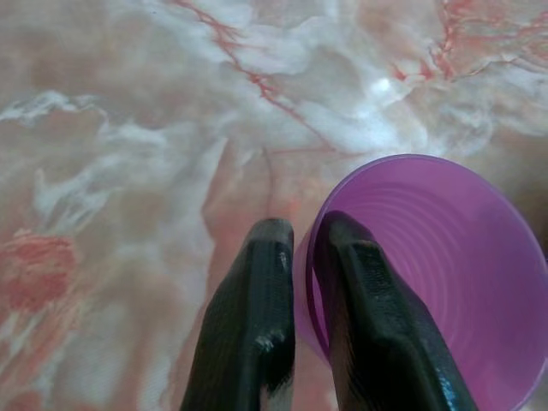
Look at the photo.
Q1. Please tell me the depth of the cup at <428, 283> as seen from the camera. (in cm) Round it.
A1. about 14 centimeters

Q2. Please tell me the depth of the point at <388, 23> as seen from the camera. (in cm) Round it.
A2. about 29 centimeters

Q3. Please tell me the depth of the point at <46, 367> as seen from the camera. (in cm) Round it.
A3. about 15 centimeters

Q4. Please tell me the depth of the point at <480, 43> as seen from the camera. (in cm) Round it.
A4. about 29 centimeters

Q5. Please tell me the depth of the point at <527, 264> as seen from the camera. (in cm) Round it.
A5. about 11 centimeters

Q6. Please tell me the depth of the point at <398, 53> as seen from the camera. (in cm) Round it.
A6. about 27 centimeters

